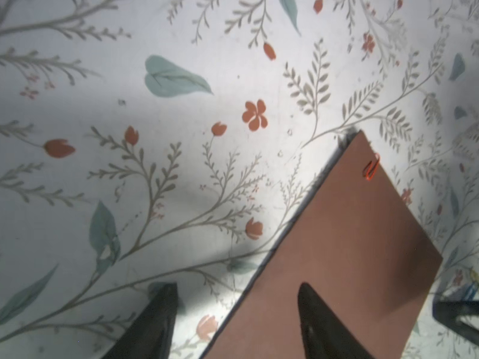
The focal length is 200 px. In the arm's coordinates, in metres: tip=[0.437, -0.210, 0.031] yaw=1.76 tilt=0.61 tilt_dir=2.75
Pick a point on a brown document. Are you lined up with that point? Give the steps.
Brown document: pixel (356, 247)
Where the gripper would land, going straight down: (224, 278)
Gap right in the image ~ 0.098 m
Gap up in the image ~ 0.006 m
Image right, in the arm's axes = (cos(yaw), sin(yaw)) = (cos(1.76), sin(1.76)) = (-0.188, 0.982)
Image up, in the arm's axes = (-sin(yaw), cos(yaw)) = (-0.982, -0.188)
Move = gap right * image right + gap up * image up = 0.098 * (-0.188, 0.982) + 0.006 * (-0.982, -0.188) = (-0.024, 0.095) m
New position = tip + move = (0.437, -0.210) + (-0.024, 0.095) = (0.413, -0.115) m
Length of the move = sqrt((-0.024)**2 + 0.095**2) = 0.098 m
Lined up (within 0.02 m)? 0.098 >= 0.02, so no
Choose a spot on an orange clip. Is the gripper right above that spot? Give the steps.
Orange clip: pixel (370, 170)
Where the gripper would land, going straight down: (224, 278)
Gap right in the image ~ 0.111 m
Gap up in the image ~ 0.058 m
Image right, in the arm's axes = (cos(yaw), sin(yaw)) = (cos(1.76), sin(1.76)) = (-0.188, 0.982)
Image up, in the arm's axes = (-sin(yaw), cos(yaw)) = (-0.982, -0.188)
Move = gap right * image right + gap up * image up = 0.111 * (-0.188, 0.982) + 0.058 * (-0.982, -0.188) = (-0.078, 0.098) m
New position = tip + move = (0.437, -0.210) + (-0.078, 0.098) = (0.359, -0.112) m
Length of the move = sqrt((-0.078)**2 + 0.098**2) = 0.125 m
Lined up (within 0.02 m)? 0.125 >= 0.02, so no
